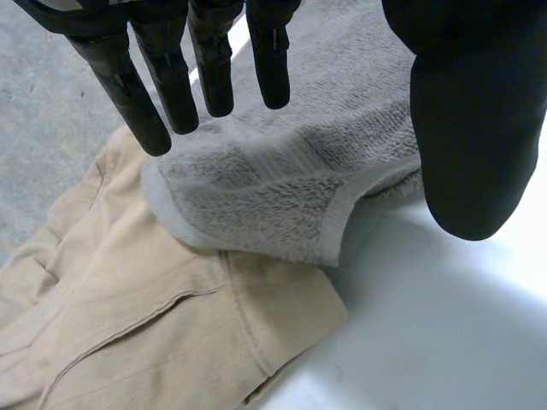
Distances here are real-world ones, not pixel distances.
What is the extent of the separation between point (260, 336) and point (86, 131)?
0.545 meters

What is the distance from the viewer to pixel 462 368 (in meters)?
0.135

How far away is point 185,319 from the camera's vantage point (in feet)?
0.478

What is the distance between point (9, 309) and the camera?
0.290 m

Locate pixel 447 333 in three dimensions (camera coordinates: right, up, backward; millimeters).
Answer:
(74, -54, -143)

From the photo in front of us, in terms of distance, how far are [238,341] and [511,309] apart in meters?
0.116

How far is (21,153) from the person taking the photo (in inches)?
20.31

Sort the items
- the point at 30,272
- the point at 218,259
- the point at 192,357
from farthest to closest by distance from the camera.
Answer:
the point at 30,272, the point at 218,259, the point at 192,357

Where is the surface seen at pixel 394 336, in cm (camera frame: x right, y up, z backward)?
(5.4, -5.7, -14.9)

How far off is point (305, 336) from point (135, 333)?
0.241ft

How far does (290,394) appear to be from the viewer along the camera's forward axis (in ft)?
0.487

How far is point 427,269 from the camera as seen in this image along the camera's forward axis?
0.160 m

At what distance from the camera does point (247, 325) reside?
0.143m

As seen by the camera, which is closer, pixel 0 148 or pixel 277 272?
pixel 277 272

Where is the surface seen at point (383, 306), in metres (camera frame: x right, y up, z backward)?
(0.051, -0.047, -0.158)

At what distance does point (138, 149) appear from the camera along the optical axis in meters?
0.330

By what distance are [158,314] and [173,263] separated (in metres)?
0.035

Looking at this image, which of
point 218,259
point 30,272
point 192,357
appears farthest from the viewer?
point 30,272

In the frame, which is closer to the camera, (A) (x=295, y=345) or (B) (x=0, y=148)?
(A) (x=295, y=345)

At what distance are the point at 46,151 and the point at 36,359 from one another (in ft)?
1.401

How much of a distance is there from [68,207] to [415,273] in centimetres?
37.9

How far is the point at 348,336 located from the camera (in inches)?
6.11
